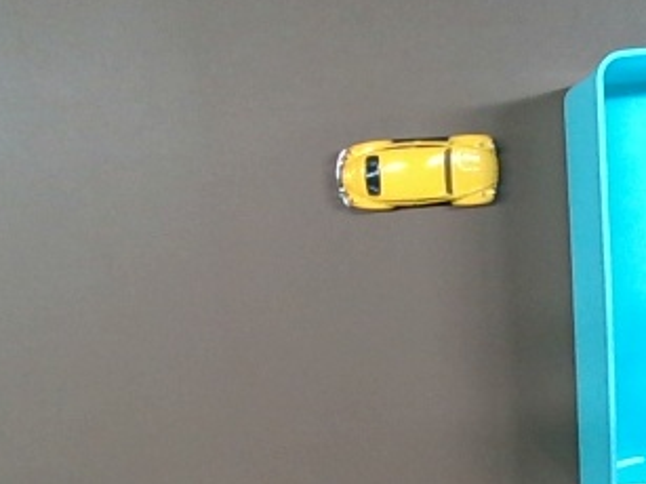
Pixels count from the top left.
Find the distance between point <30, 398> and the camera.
roughly 60.7 centimeters

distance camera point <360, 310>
roughly 60.0 centimeters

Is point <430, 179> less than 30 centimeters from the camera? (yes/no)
no

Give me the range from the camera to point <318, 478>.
roughly 61.0 centimeters

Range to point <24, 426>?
roughly 60.9 centimeters

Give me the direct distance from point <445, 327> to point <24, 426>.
roughly 32.5 centimeters

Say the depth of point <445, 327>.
roughly 60.1 centimeters

